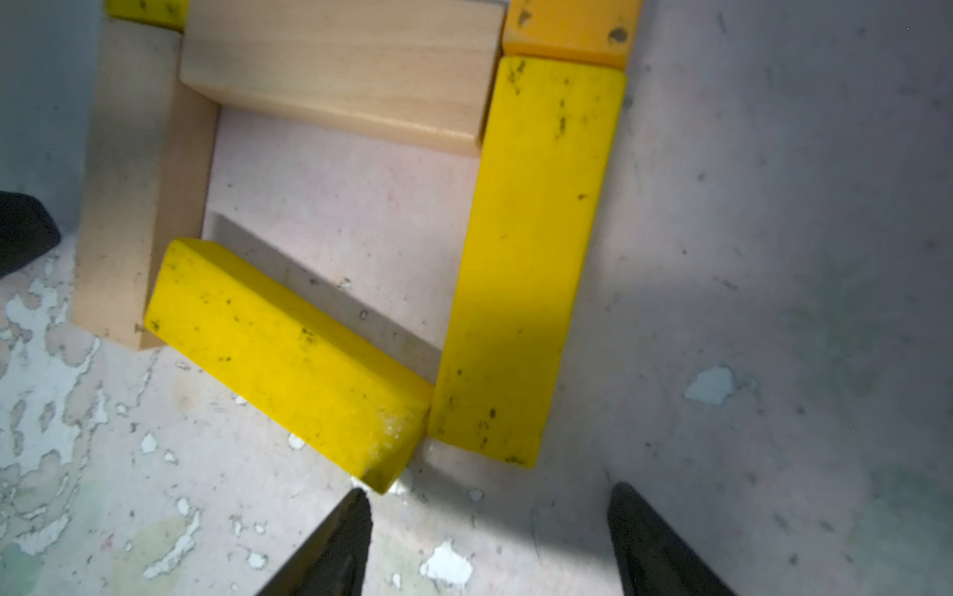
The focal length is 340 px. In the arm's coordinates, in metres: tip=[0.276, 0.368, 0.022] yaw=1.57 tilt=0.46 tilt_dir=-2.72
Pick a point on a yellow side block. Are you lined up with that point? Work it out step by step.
Yellow side block: pixel (527, 259)
Going straight down, the gripper lands at: (488, 482)
Error right in the image ≈ 0.013 m
Error up in the image ≈ 0.062 m
Image right, in the arm's axes = (cos(yaw), sin(yaw)) = (cos(1.57), sin(1.57)) = (0.001, 1.000)
Image up, in the arm's axes = (-sin(yaw), cos(yaw)) = (-1.000, 0.001)
Move = error right × image right + error up × image up = 0.013 × (0.001, 1.000) + 0.062 × (-1.000, 0.001) = (-0.062, 0.013) m
New position = tip + move = (0.276, 0.368) + (-0.062, 0.013) = (0.214, 0.381) m
Distance to move = √((-0.062)² + 0.013²) = 0.063 m
Lined up (within 0.02 m)? 0.063 ≥ 0.02, so no
